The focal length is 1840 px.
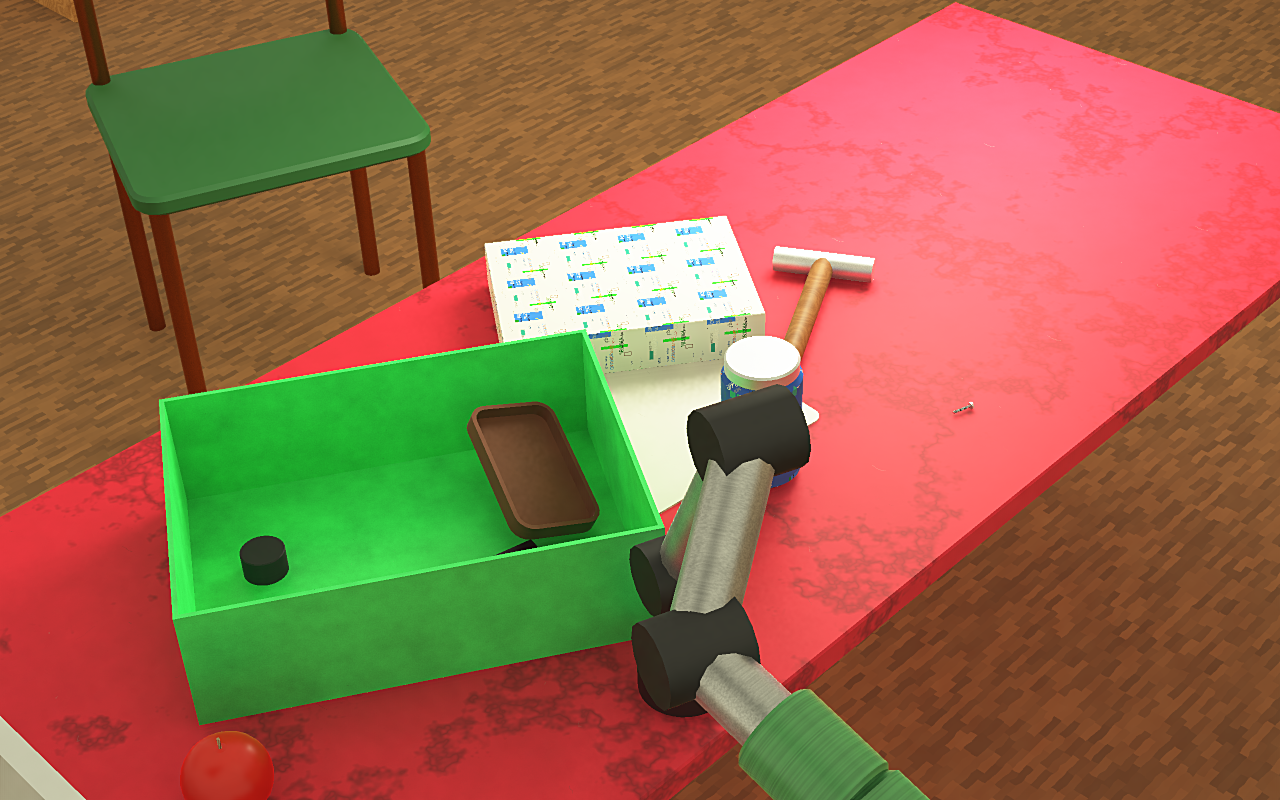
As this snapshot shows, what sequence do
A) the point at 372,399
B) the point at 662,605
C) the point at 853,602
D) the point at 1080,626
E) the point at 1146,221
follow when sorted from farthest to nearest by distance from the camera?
the point at 1080,626
the point at 1146,221
the point at 372,399
the point at 853,602
the point at 662,605

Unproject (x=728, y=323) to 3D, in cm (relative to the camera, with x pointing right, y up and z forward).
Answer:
(9.1, 7.8, 188.2)

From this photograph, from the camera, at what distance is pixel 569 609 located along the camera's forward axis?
1.542 metres

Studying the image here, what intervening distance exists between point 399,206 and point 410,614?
1.995 meters

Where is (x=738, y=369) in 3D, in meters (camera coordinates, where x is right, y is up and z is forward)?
(0.090, 0.028, 1.670)

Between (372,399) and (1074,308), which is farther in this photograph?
(1074,308)

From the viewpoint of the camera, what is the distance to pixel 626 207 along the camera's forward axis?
7.095 ft

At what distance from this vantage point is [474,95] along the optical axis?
375.2 cm

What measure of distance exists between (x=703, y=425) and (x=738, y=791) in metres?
1.127

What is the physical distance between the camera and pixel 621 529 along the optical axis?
1.693 metres

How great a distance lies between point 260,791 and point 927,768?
1093 mm

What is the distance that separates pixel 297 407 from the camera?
67.54 inches

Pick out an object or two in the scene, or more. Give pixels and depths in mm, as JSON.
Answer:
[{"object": "cylinder", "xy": [264, 560], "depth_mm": 1635}, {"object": "hammer", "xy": [816, 284], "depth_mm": 1969}]

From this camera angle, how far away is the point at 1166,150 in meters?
2.231

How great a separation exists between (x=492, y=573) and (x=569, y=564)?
64 millimetres

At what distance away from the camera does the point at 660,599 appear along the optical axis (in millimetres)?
1426

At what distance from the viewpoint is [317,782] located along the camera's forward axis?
4.811ft

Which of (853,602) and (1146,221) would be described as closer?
(853,602)
